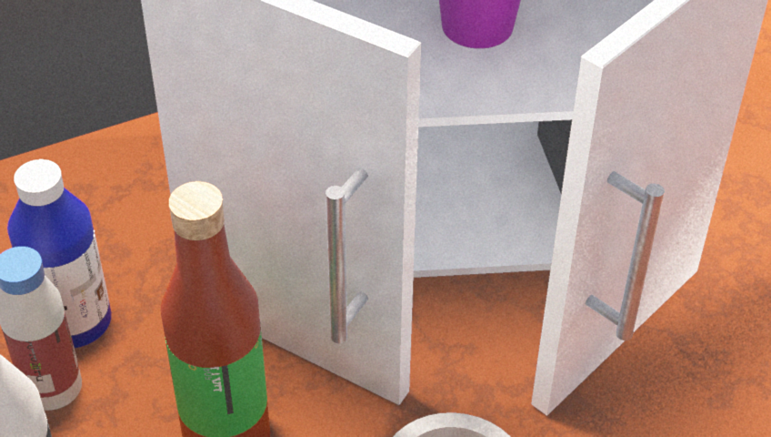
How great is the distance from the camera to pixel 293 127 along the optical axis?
821mm

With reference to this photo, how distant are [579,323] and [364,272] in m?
0.149

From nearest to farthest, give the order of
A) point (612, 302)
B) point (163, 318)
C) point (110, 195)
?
point (163, 318) < point (612, 302) < point (110, 195)

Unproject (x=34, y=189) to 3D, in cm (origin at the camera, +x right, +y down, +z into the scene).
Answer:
(-23.0, -1.9, 89.6)

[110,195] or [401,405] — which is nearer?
[401,405]

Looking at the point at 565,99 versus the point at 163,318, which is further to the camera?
the point at 565,99

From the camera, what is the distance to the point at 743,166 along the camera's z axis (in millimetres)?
1129

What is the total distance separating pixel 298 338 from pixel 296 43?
0.273 meters

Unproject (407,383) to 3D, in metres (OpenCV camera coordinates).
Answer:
(0.016, 0.115, 0.957)

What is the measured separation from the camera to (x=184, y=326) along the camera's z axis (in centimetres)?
82.0

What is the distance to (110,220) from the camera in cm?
108.1

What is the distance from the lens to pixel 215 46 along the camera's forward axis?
81.0 centimetres

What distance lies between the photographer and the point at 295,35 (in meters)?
0.767

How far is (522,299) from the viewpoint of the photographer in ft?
3.377

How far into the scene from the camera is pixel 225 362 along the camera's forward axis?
33.02 inches

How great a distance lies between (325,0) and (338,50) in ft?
0.876

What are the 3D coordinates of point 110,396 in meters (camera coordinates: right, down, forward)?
(-0.194, 0.125, 0.965)

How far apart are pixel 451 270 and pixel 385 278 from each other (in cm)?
17.9

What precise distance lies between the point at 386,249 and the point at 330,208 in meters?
0.071

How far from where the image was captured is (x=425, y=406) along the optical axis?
37.84 inches

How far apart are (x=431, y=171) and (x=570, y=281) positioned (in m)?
0.281

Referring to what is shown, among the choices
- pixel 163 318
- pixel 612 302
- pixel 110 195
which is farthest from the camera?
pixel 110 195
